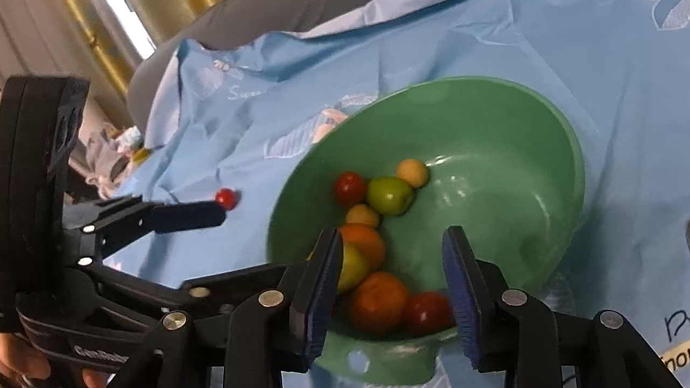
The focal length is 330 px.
To grasp the tomato at pixel (350, 187), the gripper must open about 2.8 centimetres.
The estimated depth of the tomato at pixel (350, 187) from the camera is 26.9 centimetres.
The camera is separated from the blue cloth at pixel (671, 155) by 21.1 centimetres.
Looking through the camera, the green bowl is about 25.3 centimetres away.
